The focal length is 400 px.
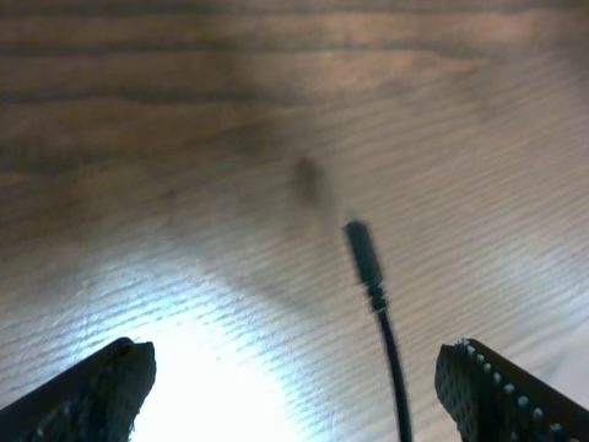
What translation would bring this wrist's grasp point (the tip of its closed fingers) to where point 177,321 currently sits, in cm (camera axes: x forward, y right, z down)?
(5.3, -4.3, 0.3)

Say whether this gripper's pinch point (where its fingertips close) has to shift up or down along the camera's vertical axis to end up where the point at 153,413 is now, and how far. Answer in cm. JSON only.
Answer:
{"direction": "down", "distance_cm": 3.8}

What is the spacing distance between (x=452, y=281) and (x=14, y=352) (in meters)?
0.185

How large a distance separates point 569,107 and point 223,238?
206 millimetres

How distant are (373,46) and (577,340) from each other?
0.735ft

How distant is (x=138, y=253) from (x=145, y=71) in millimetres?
62

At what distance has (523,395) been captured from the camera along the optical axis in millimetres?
67

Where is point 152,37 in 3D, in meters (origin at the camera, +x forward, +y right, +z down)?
(0.134, -0.048, -0.062)

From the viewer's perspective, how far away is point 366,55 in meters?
0.166

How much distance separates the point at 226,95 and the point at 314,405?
13.6cm

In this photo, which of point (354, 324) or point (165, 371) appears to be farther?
point (354, 324)

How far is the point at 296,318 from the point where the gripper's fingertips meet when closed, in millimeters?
73

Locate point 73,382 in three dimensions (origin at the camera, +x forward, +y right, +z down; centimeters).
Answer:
(7.0, -3.9, 2.9)

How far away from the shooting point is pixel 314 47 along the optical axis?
0.157 m

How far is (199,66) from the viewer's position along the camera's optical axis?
0.462 ft

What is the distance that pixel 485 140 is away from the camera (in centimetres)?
19.8

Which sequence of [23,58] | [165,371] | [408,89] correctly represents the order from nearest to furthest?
1. [23,58]
2. [165,371]
3. [408,89]

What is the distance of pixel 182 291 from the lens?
0.147 metres

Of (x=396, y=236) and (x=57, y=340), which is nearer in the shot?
(x=57, y=340)

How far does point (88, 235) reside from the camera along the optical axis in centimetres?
13.3

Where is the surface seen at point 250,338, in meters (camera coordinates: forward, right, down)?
(0.160, -0.017, 0.047)

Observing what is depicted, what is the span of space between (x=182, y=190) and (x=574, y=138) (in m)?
0.219

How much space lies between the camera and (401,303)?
0.189 m

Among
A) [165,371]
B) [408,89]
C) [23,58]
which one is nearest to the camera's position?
[23,58]

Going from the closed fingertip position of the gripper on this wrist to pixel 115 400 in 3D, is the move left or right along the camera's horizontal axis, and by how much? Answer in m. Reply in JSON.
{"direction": "left", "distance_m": 0.038}

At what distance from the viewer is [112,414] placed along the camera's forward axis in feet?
0.272

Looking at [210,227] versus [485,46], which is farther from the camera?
[485,46]
